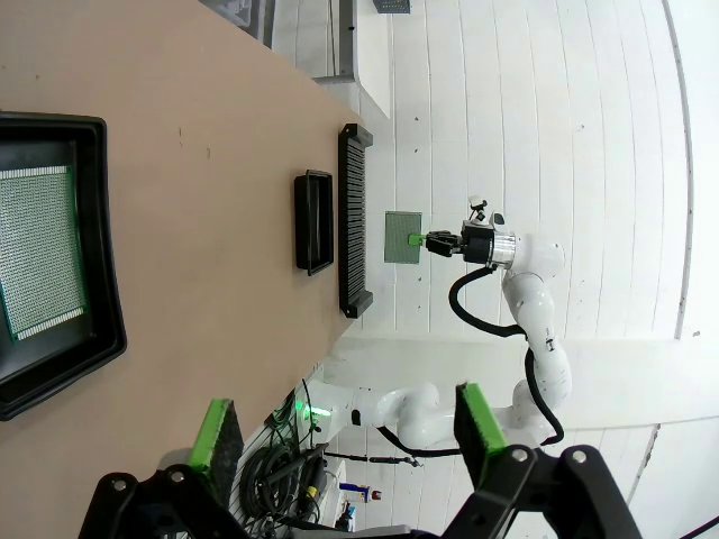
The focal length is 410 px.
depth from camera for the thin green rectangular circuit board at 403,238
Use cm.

88.6 centimeters

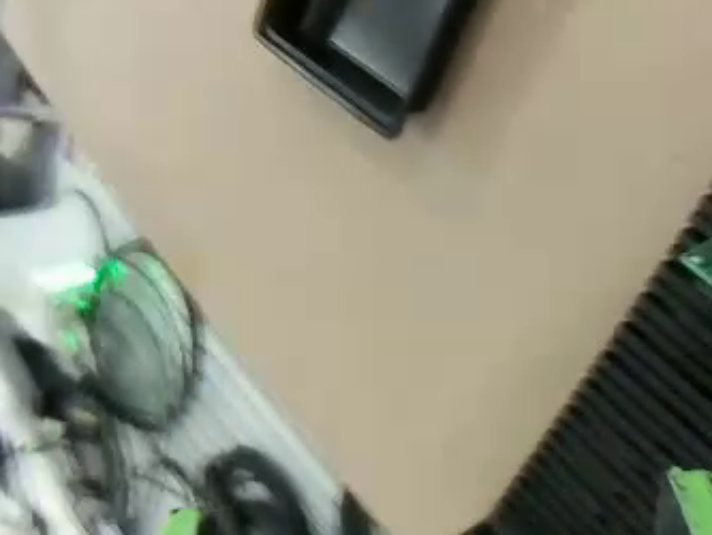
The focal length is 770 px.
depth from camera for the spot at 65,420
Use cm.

107.9 centimeters

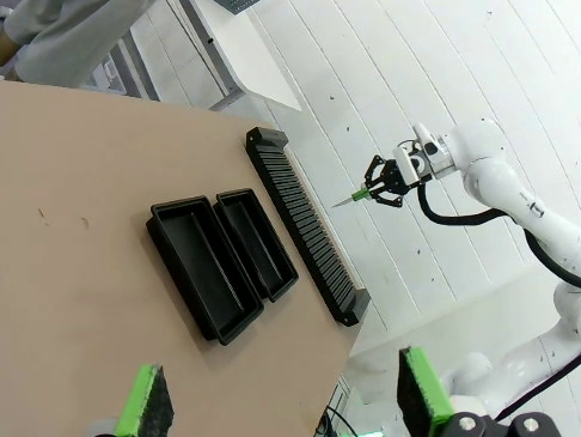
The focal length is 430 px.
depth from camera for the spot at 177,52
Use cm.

230.2 centimeters

